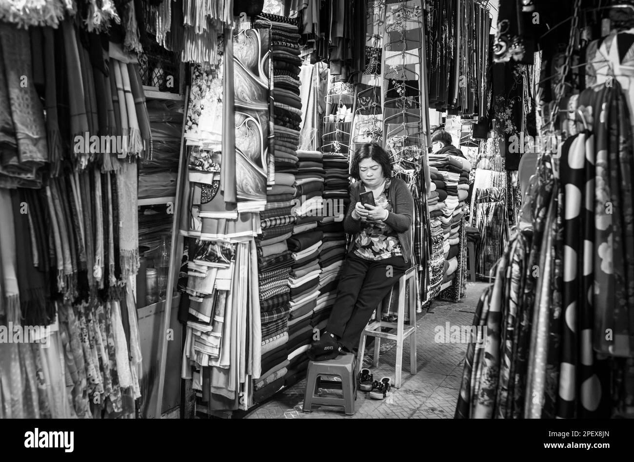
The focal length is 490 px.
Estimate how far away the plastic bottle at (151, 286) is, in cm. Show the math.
Edges: (151, 267), (152, 303)
True size ≈ 20.1 cm
Size in the image = √((152 - 151)² + (303 - 267)²) = 36 px
Distance from the camera = focal length × true size / size in the image = 490 × 20.1 / 36 = 273.6 cm
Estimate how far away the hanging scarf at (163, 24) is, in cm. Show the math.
Edges: (166, 0), (164, 48)
True size ≈ 21.8 cm
Size in the image = √((166 - 164)² + (48 - 0)²) = 48 px
Distance from the camera = focal length × true size / size in the image = 490 × 21.8 / 48 = 222.5 cm
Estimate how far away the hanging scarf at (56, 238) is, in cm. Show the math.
Edges: (48, 184), (62, 292)
True size ≈ 38.8 cm
Size in the image = √((62 - 48)² + (292 - 184)²) = 109 px
Distance from the camera = focal length × true size / size in the image = 490 × 38.8 / 109 = 174.4 cm
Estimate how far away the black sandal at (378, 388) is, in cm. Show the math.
Edges: (382, 377), (382, 399)
True size ≈ 14.9 cm
Size in the image = 399 - 377 = 22 px
Distance from the camera = focal length × true size / size in the image = 490 × 14.9 / 22 = 331.9 cm
